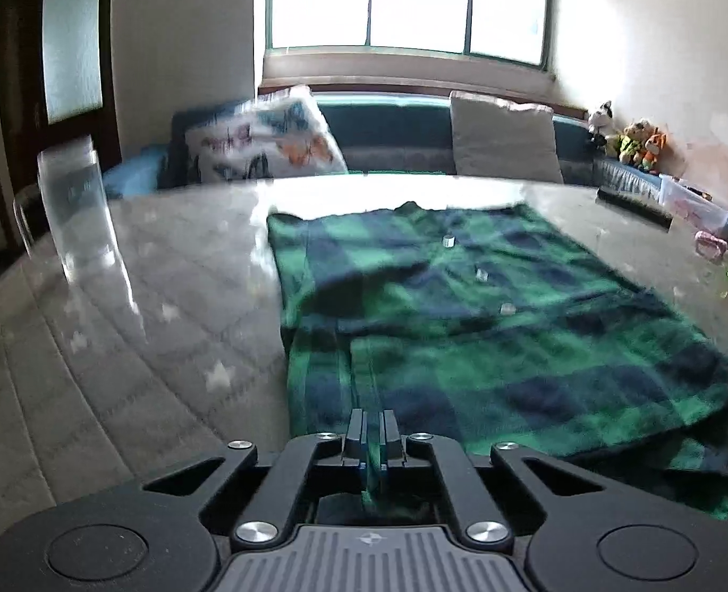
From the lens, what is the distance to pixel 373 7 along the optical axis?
217.8cm

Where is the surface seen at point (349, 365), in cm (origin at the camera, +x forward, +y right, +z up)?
(23.9, -0.9, -4.2)

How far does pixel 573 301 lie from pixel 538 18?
309.7 centimetres

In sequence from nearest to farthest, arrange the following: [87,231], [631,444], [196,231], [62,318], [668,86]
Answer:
[631,444], [62,318], [87,231], [196,231], [668,86]

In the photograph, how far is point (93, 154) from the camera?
13.72 inches

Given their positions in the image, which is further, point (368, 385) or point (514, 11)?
point (514, 11)

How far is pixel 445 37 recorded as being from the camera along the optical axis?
2.333 meters

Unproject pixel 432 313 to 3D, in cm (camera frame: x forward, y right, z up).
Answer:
(30.9, 5.4, -1.3)

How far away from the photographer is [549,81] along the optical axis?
2.439 meters

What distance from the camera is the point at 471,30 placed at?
7.570 ft

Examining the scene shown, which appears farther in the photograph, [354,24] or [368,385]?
[354,24]

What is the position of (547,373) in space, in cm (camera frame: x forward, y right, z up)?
(23.6, 12.0, -4.9)

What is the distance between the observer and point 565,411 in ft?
0.670

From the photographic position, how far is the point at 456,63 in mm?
2330

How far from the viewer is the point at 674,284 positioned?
0.384 metres

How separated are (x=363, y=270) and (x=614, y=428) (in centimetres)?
23.8

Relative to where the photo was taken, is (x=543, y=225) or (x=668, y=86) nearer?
(x=543, y=225)

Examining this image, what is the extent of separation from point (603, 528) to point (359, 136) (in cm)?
196.3

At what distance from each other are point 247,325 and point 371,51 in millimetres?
2558

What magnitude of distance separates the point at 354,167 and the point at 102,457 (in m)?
1.856

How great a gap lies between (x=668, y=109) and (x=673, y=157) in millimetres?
267

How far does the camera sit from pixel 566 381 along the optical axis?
226 millimetres

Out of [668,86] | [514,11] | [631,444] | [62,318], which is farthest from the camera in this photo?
[514,11]
